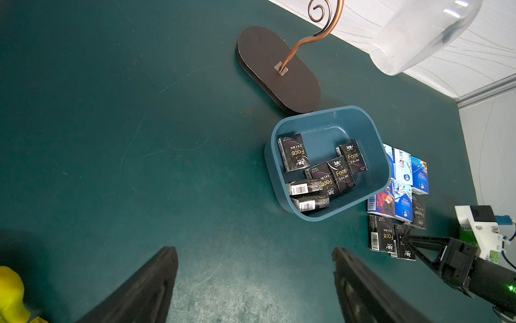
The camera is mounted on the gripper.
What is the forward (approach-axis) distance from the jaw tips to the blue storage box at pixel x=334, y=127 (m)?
0.323 meters

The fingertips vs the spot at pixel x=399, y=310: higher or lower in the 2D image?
higher

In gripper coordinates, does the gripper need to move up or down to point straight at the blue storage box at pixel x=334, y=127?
down

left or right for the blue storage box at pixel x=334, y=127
right

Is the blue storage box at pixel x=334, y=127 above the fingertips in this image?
yes

